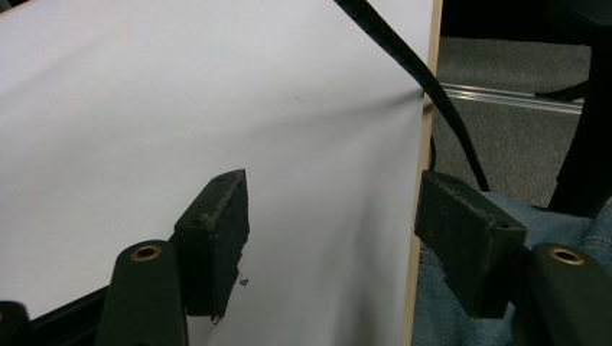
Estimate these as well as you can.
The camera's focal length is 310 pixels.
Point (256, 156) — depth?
Approximately 19.7 centimeters.
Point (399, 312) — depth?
Approximately 13.3 centimeters.
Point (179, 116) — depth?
Approximately 22.8 centimeters.
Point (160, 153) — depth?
Approximately 20.5 centimeters.
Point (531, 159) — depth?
Approximately 102.2 centimeters.
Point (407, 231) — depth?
Approximately 15.7 centimeters.
